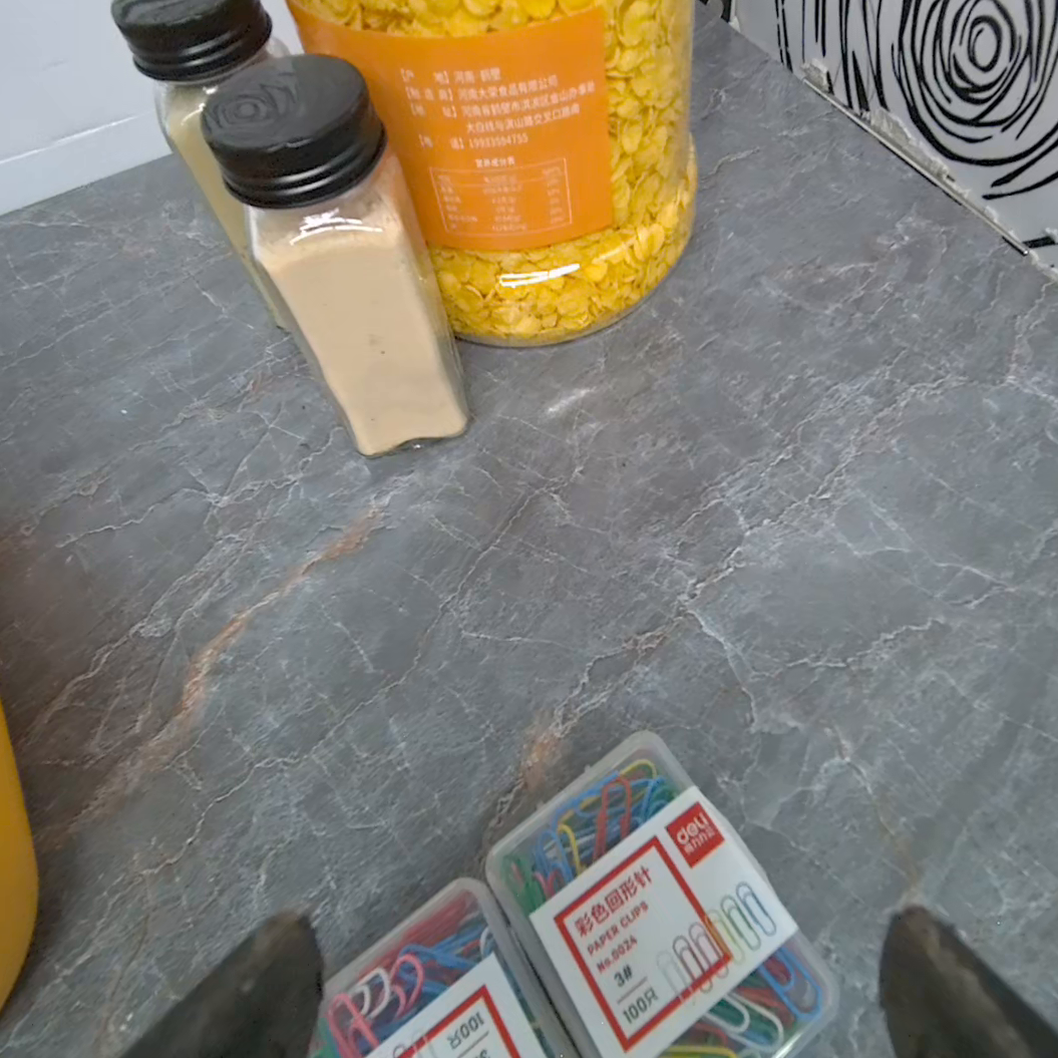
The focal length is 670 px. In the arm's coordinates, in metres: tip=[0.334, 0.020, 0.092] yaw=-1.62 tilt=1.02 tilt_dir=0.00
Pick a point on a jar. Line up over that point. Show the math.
Jar: at (522, 61)
Going straight down, the gripper lands at: (624, 966)
Error right in the image ≈ -0.022 m
Error up in the image ≈ 0.195 m
Image right, in the arm's axes = (cos(yaw), sin(yaw)) = (cos(-1.62), sin(-1.62)) = (-0.049, -0.999)
Image up, in the arm's axes = (-sin(yaw), cos(yaw)) = (0.999, -0.049)
Move = error right * image right + error up * image up = -0.022 * (-0.049, -0.999) + 0.195 * (0.999, -0.049) = (0.196, 0.012) m
Goal = tip + move = (0.334, 0.020) + (0.196, 0.012) = (0.530, 0.032) m
Length of the move = sqrt(0.196^2 + 0.012^2) = 0.196 m
Lined up before the move (within 0.02 m)? 0.196 >= 0.02, so no
